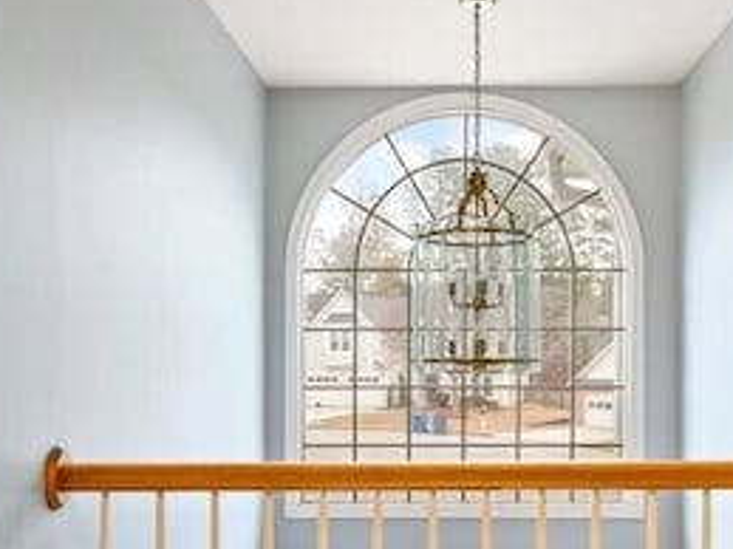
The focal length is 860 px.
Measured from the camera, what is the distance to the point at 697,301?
3600 mm

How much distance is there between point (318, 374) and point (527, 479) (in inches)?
102

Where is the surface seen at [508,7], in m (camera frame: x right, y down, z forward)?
(0.50, -0.92, 3.00)

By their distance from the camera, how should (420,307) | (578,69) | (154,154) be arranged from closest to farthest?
(154,154), (420,307), (578,69)

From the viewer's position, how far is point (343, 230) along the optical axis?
4.26 m

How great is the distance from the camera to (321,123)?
418 cm

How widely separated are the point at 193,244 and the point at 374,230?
1437 millimetres

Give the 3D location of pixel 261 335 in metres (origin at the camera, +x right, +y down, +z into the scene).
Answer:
(-0.47, 0.29, 4.09)

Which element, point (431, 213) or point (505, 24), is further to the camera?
point (431, 213)

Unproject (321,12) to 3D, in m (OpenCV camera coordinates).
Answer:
(-0.14, -0.92, 3.14)

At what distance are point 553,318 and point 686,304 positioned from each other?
655 mm

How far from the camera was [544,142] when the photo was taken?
4138 mm

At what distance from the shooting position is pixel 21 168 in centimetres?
174

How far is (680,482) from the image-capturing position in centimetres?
172

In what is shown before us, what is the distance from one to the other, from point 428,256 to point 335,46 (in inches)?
39.9

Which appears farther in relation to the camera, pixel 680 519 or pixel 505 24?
pixel 680 519

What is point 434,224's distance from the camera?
3173 mm

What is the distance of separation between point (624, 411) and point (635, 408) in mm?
70

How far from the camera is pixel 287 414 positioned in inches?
163

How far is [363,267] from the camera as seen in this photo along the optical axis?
167 inches

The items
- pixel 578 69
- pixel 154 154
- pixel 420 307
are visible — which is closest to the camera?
pixel 154 154

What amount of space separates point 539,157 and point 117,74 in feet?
7.84
